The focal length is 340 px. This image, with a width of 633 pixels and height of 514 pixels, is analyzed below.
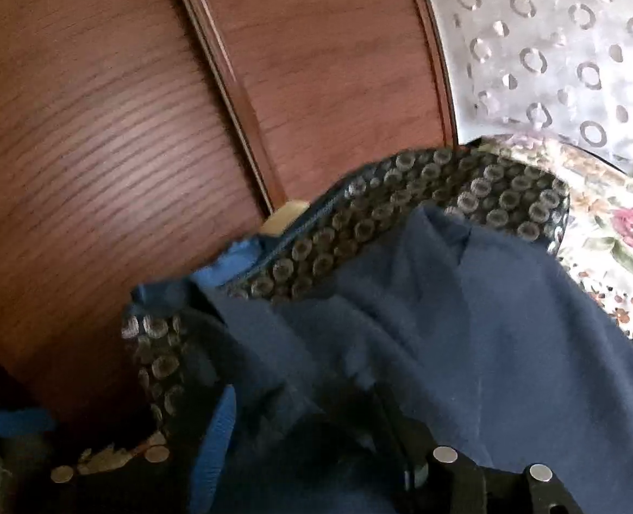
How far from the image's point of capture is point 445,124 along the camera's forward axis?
3.451 feet

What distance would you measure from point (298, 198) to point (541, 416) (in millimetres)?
718

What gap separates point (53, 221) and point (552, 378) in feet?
2.42

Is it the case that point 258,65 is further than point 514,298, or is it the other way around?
point 258,65

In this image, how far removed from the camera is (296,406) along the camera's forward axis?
116 mm

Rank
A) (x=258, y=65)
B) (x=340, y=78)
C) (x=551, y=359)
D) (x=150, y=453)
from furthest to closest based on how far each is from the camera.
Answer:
(x=340, y=78) → (x=258, y=65) → (x=551, y=359) → (x=150, y=453)

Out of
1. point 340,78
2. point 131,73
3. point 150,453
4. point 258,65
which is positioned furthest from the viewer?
point 340,78

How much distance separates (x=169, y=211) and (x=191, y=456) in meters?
0.67

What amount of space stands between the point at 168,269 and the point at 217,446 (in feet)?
2.23

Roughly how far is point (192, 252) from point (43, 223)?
33.9 cm

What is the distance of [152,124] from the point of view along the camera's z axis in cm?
57.1

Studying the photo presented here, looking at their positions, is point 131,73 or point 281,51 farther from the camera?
point 281,51

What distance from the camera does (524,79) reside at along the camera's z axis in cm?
139.2

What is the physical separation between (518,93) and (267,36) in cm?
156.4

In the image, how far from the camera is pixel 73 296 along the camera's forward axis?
1.828ft

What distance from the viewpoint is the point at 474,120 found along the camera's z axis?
1.83m

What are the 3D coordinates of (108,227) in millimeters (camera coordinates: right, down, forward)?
(-408, -71, 576)

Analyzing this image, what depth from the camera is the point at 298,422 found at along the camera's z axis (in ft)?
0.37

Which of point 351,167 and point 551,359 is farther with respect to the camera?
point 351,167

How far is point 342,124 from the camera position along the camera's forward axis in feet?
2.65

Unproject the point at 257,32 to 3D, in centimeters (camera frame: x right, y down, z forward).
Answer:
(-11.7, -49.0, 59.8)

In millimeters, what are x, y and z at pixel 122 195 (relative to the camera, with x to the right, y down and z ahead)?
(-377, -133, 578)

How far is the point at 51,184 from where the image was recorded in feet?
1.56
